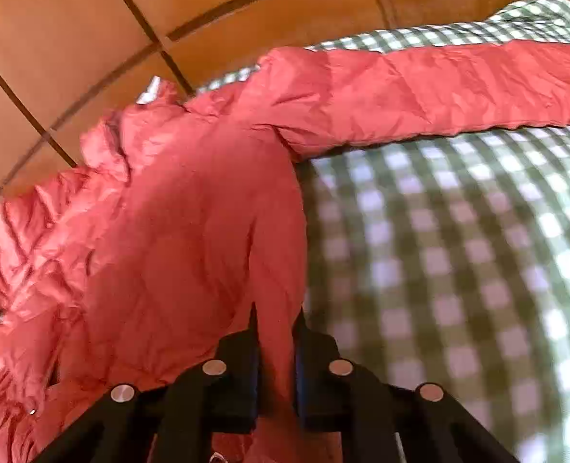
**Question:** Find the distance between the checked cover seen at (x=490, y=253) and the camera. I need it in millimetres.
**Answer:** 145

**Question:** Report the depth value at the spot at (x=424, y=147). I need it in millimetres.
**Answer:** 212

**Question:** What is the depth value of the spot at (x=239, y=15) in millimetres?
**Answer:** 428

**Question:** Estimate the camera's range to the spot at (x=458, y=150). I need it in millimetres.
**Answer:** 198

